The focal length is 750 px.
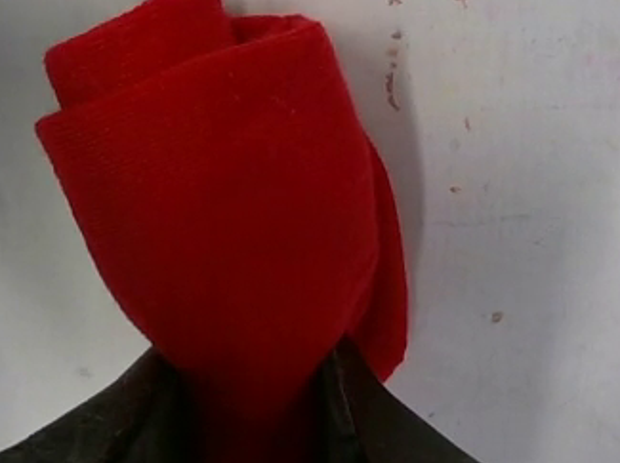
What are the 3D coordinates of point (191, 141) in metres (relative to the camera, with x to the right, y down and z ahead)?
(-0.016, -0.012, 0.101)

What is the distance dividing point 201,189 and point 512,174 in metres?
0.06

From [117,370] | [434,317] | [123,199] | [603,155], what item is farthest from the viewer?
[117,370]

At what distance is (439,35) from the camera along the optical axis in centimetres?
12.2

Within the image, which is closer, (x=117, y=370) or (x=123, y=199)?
(x=123, y=199)

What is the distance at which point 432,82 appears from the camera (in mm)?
126

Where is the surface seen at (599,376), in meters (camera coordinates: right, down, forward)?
(0.056, 0.028, 0.145)

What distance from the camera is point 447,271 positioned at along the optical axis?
0.14 m

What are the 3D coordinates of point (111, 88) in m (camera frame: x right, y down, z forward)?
(-0.027, -0.019, 0.102)

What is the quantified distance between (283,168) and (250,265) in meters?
0.01

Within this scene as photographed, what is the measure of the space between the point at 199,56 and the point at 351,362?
0.172 feet

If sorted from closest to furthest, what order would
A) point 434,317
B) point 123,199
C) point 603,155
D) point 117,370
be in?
point 123,199, point 603,155, point 434,317, point 117,370

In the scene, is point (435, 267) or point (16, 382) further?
point (16, 382)

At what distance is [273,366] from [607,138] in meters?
0.07

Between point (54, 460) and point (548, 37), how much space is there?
0.305ft

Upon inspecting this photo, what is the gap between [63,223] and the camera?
0.531 feet

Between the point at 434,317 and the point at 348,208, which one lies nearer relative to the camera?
the point at 348,208

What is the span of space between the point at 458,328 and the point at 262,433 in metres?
0.05

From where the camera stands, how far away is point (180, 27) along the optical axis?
0.336ft

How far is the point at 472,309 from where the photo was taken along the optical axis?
0.14 metres

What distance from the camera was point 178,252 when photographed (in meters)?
0.11

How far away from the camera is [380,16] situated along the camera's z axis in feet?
0.40

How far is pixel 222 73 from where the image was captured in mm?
99
